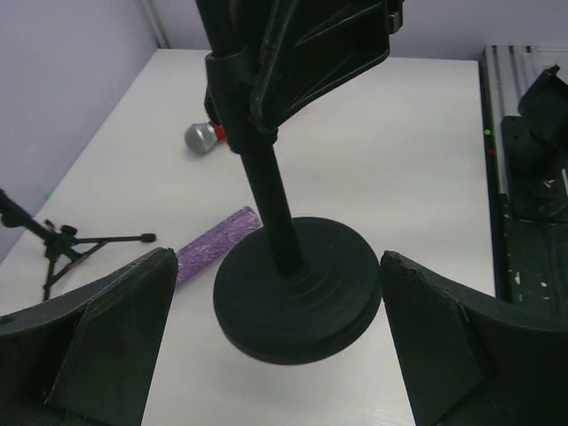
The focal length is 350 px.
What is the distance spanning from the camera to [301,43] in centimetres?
14.3

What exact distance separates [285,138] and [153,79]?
0.36 metres

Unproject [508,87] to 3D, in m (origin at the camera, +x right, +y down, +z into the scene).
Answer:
(0.396, -0.226, 0.611)

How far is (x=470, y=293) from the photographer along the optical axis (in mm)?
95

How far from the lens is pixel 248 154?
0.522ft

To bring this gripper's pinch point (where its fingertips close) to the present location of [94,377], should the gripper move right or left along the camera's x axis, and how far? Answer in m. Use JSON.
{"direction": "left", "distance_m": 0.043}

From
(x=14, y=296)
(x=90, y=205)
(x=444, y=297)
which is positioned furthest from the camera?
(x=90, y=205)

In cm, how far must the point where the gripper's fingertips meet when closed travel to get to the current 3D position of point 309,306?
6.0

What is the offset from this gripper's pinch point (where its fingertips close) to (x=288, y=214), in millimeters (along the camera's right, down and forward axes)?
(6, -18, 40)

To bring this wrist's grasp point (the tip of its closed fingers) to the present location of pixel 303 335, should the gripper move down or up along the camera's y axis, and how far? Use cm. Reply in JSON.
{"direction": "down", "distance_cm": 4.6}

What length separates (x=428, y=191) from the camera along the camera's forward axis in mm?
513

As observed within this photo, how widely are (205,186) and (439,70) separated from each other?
0.49 metres

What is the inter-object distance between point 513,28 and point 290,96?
2.369ft

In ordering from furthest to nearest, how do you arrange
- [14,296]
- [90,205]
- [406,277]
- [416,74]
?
[416,74] → [90,205] → [14,296] → [406,277]

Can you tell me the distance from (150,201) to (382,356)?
41.2 cm

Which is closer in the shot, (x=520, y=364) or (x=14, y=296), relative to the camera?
(x=520, y=364)

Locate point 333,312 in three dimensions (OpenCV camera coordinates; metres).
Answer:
(0.027, 0.054, 0.192)

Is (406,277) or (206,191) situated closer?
(406,277)

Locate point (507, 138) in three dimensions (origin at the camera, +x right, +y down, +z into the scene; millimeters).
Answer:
(346, -120, 537)

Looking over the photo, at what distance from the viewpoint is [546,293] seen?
411mm

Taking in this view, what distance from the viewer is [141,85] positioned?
745 millimetres

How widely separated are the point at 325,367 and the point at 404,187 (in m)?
0.28

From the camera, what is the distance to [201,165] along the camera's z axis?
23.33 inches

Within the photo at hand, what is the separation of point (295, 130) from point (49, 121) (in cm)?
43.0

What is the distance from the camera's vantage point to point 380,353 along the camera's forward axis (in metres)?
0.40

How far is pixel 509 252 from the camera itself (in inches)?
17.49

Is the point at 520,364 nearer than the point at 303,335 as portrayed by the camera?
Yes
